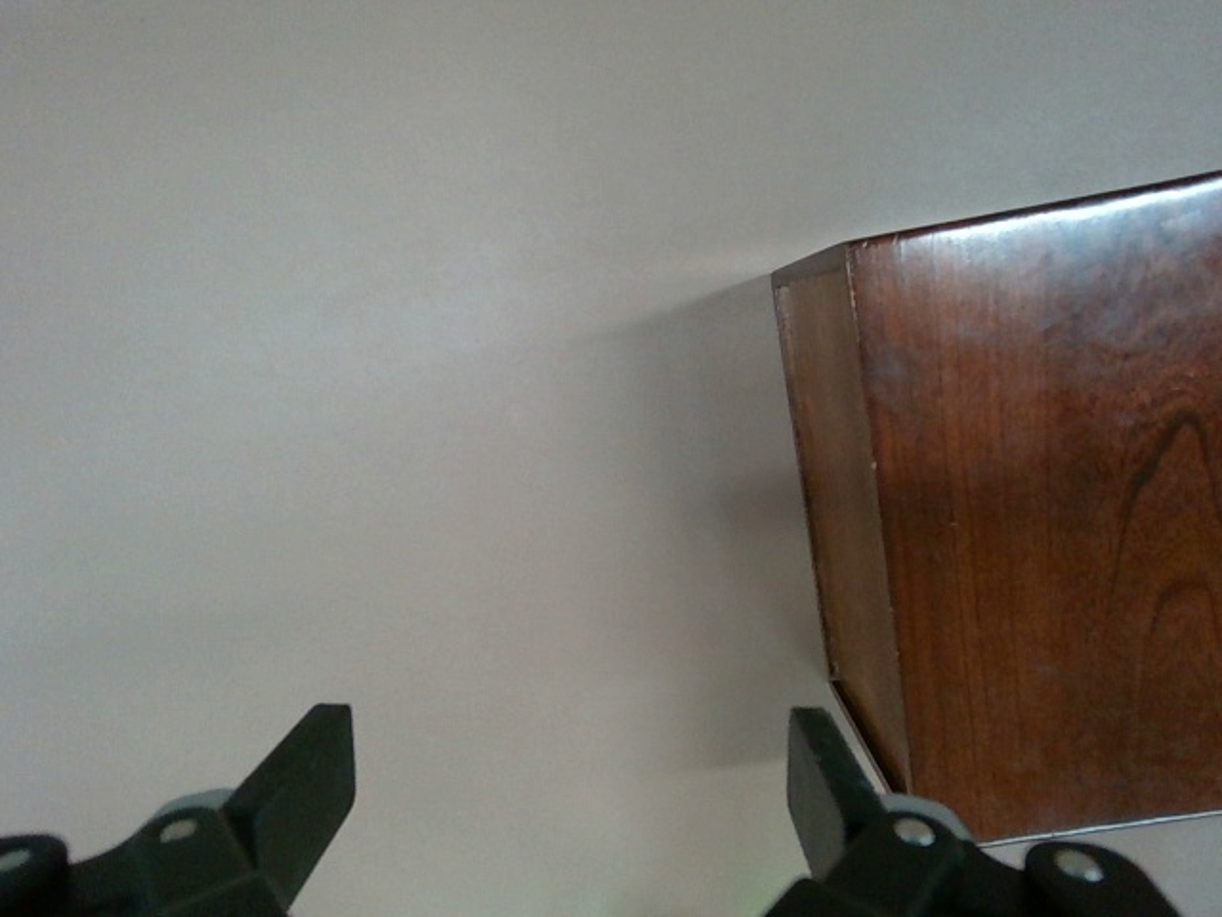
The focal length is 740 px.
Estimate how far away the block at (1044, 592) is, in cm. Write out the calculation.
Physical span ≈ 33.6 cm
Opposite edges: (995, 217), (1076, 827)
Apparent span = √((1076 − 995)² + (827 − 217)²) = 615 px
Depth = focal length × physical span / apparent span = 740 × 33.6 / 615 = 40.4 cm
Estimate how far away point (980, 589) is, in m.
0.389
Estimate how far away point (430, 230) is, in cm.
57.0
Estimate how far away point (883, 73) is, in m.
0.540
